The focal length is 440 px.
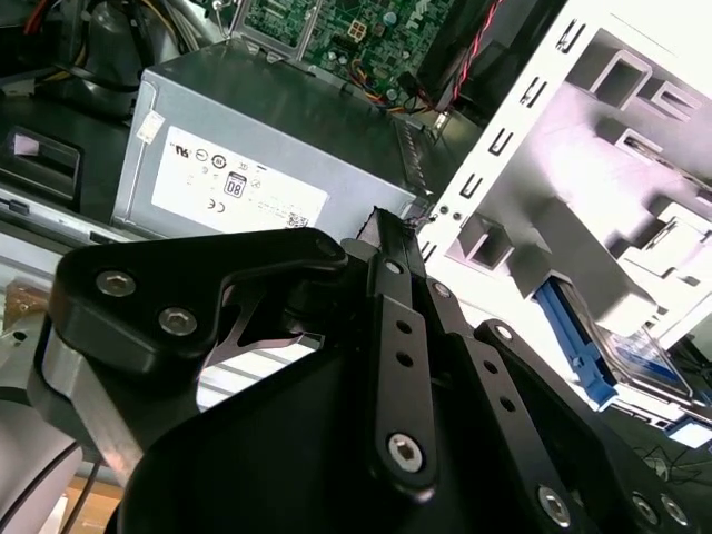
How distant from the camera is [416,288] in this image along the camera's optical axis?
0.125 m

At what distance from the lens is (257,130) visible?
196mm

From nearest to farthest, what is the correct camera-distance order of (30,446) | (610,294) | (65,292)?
(65,292), (610,294), (30,446)

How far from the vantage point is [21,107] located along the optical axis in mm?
300

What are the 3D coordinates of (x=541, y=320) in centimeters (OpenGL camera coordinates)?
(19.1, -5.8, -45.0)

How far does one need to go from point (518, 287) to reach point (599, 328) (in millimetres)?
82

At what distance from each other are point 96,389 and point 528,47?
0.591 ft

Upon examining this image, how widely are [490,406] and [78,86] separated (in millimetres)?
370

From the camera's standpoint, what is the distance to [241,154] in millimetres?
201

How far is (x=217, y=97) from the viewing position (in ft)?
0.638

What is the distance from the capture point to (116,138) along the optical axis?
0.328 m

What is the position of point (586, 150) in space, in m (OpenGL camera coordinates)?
(0.186, 0.091, -0.350)

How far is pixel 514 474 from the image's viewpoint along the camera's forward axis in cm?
6.5

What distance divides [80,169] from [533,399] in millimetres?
218

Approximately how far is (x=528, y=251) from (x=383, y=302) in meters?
0.337

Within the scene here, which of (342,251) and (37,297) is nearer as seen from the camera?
(342,251)

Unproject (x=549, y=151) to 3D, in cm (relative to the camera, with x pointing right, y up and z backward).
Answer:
(15.6, 9.0, -35.1)

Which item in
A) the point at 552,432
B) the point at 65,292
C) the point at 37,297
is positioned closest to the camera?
the point at 65,292

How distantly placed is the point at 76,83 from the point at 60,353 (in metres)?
0.330

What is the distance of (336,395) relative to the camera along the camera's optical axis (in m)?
0.078

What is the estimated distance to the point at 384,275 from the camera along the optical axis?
11.4 cm

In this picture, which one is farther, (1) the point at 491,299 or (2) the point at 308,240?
(1) the point at 491,299

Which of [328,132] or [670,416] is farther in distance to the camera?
[670,416]
